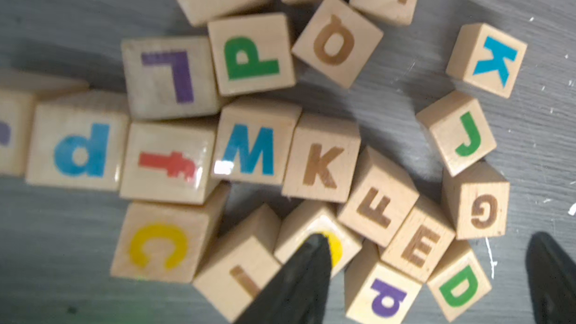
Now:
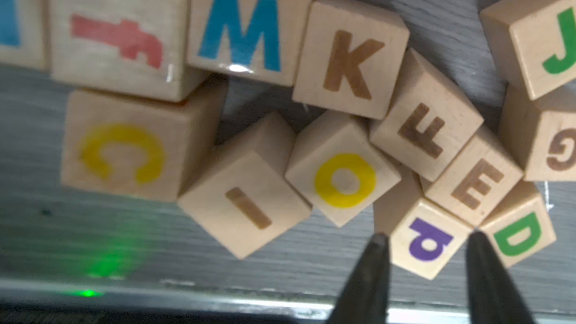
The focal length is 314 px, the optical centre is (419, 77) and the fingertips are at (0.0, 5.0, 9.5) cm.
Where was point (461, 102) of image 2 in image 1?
[401, 183]
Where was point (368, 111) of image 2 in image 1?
[335, 197]
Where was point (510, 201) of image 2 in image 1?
[449, 257]
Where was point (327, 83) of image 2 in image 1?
[305, 180]
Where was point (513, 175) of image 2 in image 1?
[447, 236]
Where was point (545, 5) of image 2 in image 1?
[451, 111]
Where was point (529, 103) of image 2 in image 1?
[452, 178]
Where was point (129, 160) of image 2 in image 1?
[162, 251]
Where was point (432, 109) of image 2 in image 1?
[380, 190]
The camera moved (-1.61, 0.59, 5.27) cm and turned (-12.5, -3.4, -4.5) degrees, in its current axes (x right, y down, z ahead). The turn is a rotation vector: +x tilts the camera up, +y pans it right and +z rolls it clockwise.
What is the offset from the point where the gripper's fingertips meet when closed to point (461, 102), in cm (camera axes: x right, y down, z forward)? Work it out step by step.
Same point in image 1: (401, 183)
Lens distortion: small
With the camera's turn undone = (401, 183) rotated by (12.5, 3.4, 4.5) degrees = (415, 110)
Shift in x = 415 - 461 = -46 px
Pixels from centre = 415 - 419 = -4 px
Depth = (focal length * move right - pixels from centre * move ahead) / shift = (314 * (-1.61) - (-4) * 5.27) / (-46) = (-505.54 - (-21.08)) / (-46) = -484.46 / (-46) = 10.5 cm
Right of the camera = (x - centre x) * depth / focal length = (461 - 419) * 10.5 / 314 = 1.4 cm
Down from the camera = (y - centre y) * depth / focal length = (102 - 77) * 10.5 / 314 = 0.8 cm
Offset = (right, down, depth) - fingertips = (1.4, 0.8, 10.5) - (0.0, 5.0, 9.5) = (1.4, -4.2, 1.0) cm
Would the fingertips close on that exact spot? no
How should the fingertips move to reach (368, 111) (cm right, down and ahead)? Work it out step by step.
Same point in image 1: (335, 197)
Lens distortion: small
With the camera's turn undone = (335, 197) rotated by (12.5, 3.4, 4.5) degrees = (353, 117)
Shift in x = 353 - 368 = -15 px
Pixels from centre = 353 - 419 = -66 px
Depth = (focal length * move right - pixels from centre * move ahead) / shift = (314 * (-1.61) - (-66) * 5.27) / (-15) = (-505.54 - (-347.82)) / (-15) = -157.72 / (-15) = 10.5 cm
Right of the camera = (x - centre x) * depth / focal length = (368 - 419) * 10.5 / 314 = -1.7 cm
Down from the camera = (y - centre y) * depth / focal length = (111 - 77) * 10.5 / 314 = 1.1 cm
Offset = (right, down, depth) - fingertips = (-1.7, 1.1, 10.5) - (0.0, 5.0, 9.5) = (-1.7, -3.9, 1.0) cm
Would the fingertips close on that exact spot? no
